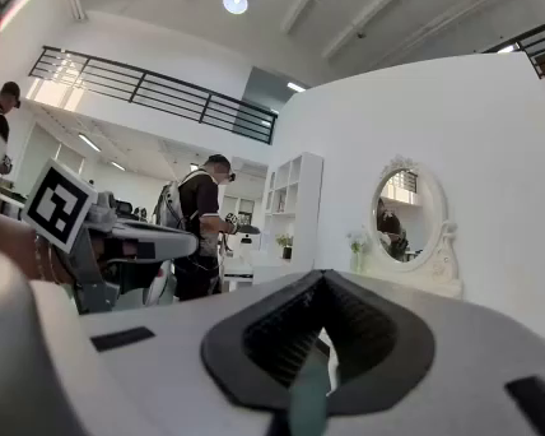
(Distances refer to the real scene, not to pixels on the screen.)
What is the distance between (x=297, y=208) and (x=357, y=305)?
1.759m

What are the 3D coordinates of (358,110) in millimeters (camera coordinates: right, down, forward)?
(775, -996, 1462)

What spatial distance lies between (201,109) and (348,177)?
367.3 cm

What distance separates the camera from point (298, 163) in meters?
2.012

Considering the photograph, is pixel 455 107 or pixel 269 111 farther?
pixel 269 111

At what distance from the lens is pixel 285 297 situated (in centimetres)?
8.7

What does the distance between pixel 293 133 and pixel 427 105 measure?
7.760ft

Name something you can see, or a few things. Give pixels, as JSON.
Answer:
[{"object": "mirror", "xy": [405, 219]}]

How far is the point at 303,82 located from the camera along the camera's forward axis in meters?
4.406

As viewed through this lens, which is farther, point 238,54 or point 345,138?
point 238,54

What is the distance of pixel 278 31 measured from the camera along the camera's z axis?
4.042 metres

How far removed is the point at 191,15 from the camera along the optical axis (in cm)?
321.5

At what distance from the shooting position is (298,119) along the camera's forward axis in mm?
2870

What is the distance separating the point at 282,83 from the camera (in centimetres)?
463.9

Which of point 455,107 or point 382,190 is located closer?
point 455,107

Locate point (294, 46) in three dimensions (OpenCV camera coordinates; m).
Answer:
(0.386, -4.975, 4.233)

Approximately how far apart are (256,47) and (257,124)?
2389 millimetres

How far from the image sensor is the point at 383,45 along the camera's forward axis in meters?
3.153
